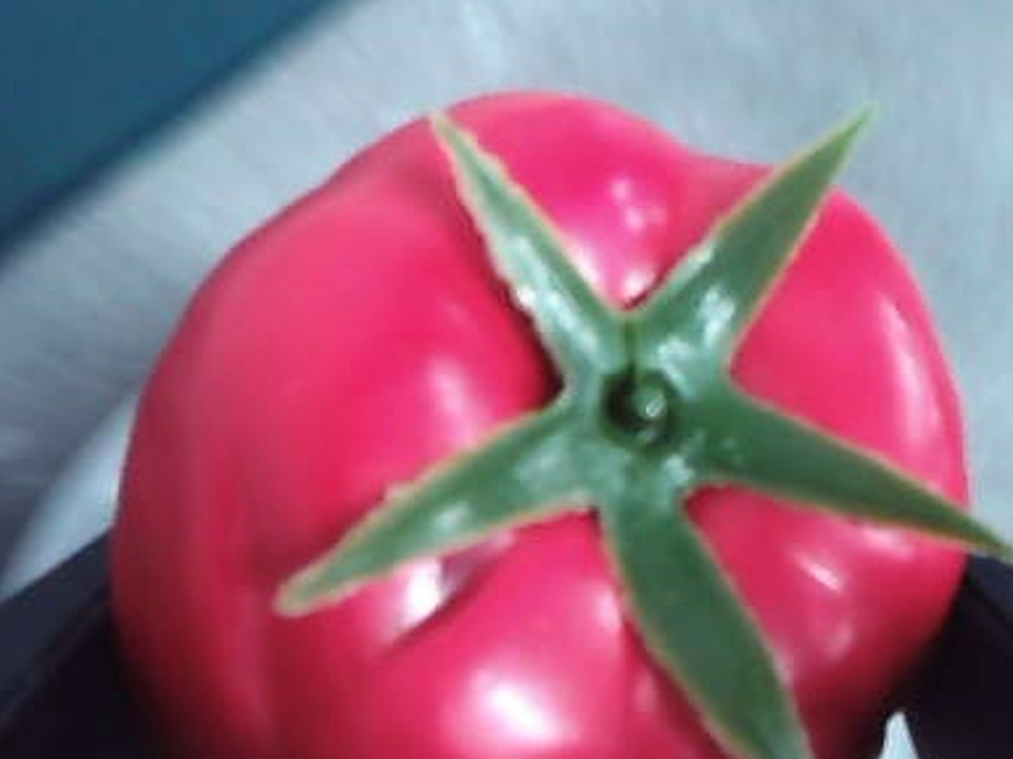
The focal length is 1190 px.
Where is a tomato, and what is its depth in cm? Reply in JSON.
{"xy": [539, 681], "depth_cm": 8.6}
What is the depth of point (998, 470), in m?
0.299
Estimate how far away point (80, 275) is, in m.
0.276
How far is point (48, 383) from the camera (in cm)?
26.0
